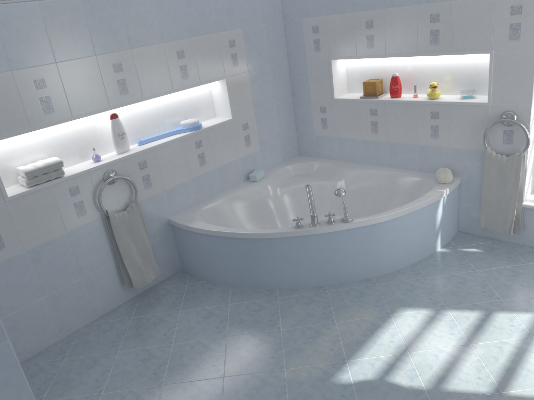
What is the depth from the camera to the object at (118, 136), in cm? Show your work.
Edge pixels: (113, 112), (123, 153)
True span across the view ≈ 28.3 cm
Span in the image = √((123 - 113)² + (153 - 112)²) = 42 px
Focal length ≈ 460 px
Distance = focal length · true span / span in the image = 460 · 28.3 / 42 = 310.0 cm
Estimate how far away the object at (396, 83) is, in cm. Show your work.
Edge pixels: (395, 72), (395, 98)
True span across the view ≈ 19.6 cm
Span in the image = 98 - 72 = 26 px
Distance = focal length · true span / span in the image = 460 · 19.6 / 26 = 346.8 cm
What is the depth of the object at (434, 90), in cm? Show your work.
Edge pixels: (433, 81), (433, 99)
True span across the view ≈ 12.7 cm
Span in the image = 99 - 81 = 18 px
Distance = focal length · true span / span in the image = 460 · 12.7 / 18 = 324.6 cm
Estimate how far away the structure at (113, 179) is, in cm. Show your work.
Edge pixels: (98, 204), (135, 184)
True span across the view ≈ 27.9 cm
Span in the image = √((135 - 98)² + (204 - 184)²) = 42 px
Distance = focal length · true span / span in the image = 460 · 27.9 / 42 = 305.6 cm
